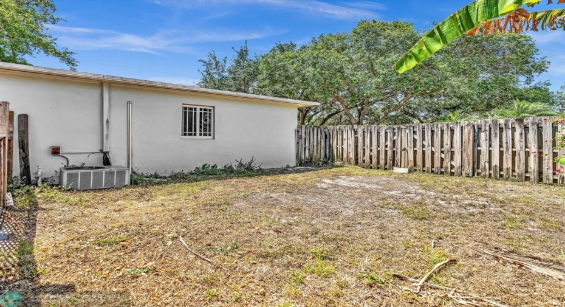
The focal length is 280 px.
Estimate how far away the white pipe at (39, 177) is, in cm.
540.4
